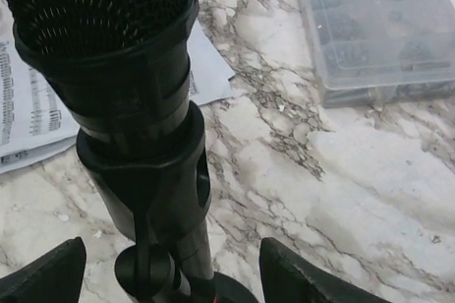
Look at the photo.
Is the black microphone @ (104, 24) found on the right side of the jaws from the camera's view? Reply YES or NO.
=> NO
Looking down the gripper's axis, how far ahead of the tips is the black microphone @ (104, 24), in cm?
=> Around 0.6 centimeters
